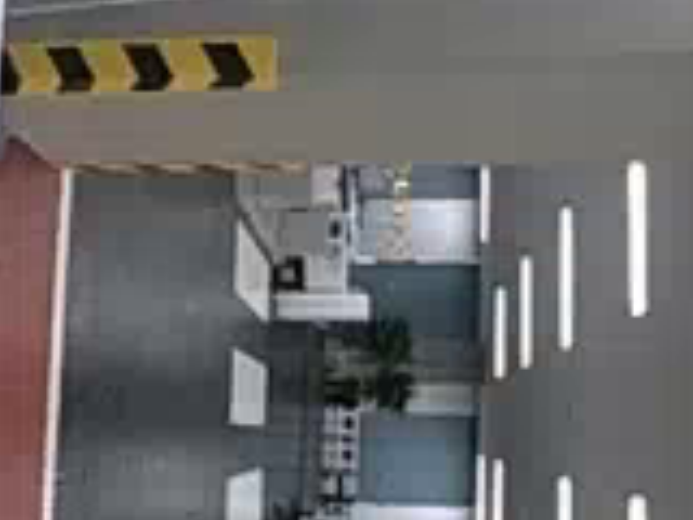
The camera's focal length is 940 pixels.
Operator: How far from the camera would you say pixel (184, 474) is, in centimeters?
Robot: 504 centimeters
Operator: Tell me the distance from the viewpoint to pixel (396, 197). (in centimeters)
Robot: 1268 centimeters
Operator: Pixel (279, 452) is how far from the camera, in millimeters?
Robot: 9235 millimeters
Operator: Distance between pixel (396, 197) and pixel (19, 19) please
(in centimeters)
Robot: 1061 centimeters
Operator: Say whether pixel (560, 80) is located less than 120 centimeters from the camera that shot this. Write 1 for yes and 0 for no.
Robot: 0
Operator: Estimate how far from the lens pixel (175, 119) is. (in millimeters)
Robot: 2459 millimeters
